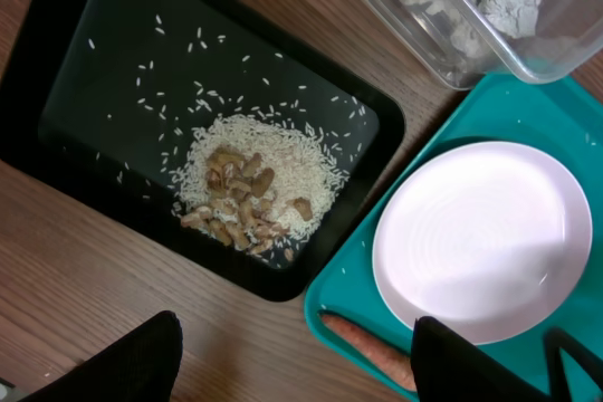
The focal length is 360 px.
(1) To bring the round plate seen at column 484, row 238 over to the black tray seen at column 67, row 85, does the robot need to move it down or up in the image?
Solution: Up.
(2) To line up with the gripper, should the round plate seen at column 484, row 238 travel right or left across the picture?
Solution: Left.
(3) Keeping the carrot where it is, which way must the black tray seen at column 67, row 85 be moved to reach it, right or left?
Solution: Right.
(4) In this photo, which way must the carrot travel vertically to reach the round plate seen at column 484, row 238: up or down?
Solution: Up.
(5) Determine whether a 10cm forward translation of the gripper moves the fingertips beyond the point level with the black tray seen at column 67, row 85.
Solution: No.
